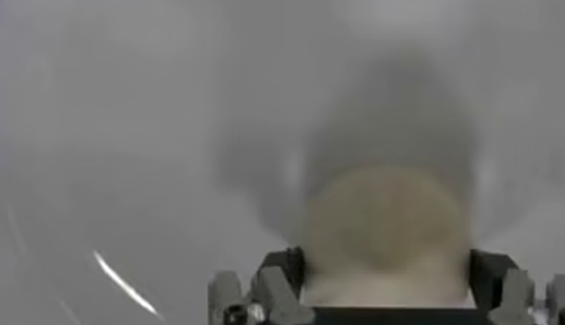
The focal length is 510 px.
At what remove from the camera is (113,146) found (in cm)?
24.5

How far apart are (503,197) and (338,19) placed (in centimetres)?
11.5

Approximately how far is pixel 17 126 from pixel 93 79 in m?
0.037

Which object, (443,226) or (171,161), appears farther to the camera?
(171,161)

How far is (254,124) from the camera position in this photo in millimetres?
244

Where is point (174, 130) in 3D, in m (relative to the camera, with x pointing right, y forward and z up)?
(-0.049, 0.246, 0.015)

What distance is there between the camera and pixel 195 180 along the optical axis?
24.5 cm

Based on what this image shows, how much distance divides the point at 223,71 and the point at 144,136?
4.6 cm

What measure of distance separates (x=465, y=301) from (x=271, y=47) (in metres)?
0.145

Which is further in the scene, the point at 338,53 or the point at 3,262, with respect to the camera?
the point at 3,262

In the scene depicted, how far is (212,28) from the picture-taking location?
0.245 metres

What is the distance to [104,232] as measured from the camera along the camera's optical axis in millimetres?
242

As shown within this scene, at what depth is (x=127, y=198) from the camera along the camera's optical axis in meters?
0.245

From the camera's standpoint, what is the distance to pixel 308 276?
230 mm

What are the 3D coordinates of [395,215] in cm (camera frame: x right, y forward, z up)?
(5.1, 22.6, -2.4)

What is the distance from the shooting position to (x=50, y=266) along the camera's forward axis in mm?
239

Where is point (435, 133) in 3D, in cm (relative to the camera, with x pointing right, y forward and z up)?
(7.2, 23.4, 1.3)

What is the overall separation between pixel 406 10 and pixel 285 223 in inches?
4.55

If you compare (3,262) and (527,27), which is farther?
(3,262)

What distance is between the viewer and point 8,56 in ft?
0.782
